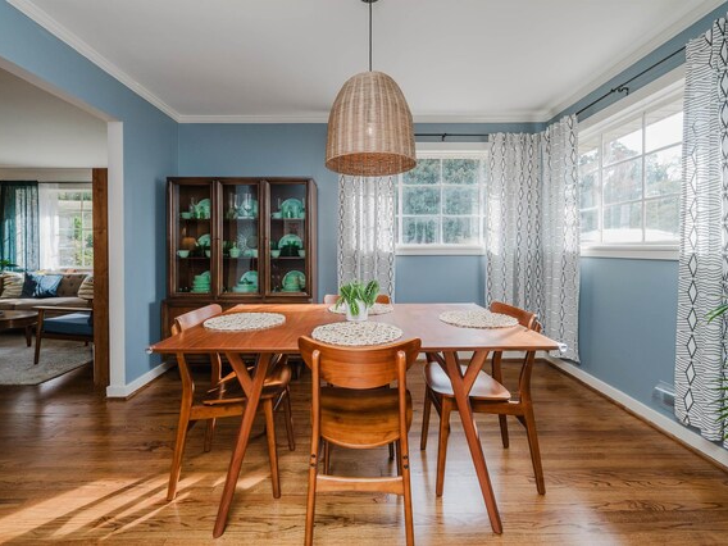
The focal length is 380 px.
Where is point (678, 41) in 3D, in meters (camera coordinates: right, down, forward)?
(1.86, -1.37, 2.27)

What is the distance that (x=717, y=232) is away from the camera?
1.90 metres

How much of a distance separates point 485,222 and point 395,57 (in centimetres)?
184

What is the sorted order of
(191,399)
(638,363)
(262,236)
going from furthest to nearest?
1. (262,236)
2. (638,363)
3. (191,399)

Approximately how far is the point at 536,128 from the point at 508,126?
0.27 meters

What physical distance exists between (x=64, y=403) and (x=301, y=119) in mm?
3069

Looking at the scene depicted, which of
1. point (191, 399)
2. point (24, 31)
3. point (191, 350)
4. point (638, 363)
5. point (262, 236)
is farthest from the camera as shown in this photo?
point (262, 236)

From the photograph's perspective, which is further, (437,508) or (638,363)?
(638,363)

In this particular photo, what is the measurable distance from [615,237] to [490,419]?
5.58 ft

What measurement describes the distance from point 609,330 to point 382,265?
76.0 inches

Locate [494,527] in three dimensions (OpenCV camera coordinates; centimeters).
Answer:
(51, 100, 151)

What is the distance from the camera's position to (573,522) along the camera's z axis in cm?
157

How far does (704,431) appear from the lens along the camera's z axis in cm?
196

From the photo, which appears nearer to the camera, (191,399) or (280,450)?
(191,399)

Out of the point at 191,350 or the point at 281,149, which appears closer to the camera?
the point at 191,350

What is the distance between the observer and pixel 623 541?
4.84ft

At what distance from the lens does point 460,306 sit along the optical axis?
242 centimetres

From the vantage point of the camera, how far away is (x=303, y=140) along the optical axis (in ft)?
12.4

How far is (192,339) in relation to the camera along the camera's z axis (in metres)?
1.59

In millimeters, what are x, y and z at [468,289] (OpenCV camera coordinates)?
(1051, 162, 3862)

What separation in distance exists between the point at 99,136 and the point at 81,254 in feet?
8.09

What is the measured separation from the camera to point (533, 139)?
3673 mm

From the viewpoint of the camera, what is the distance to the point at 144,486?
5.95ft
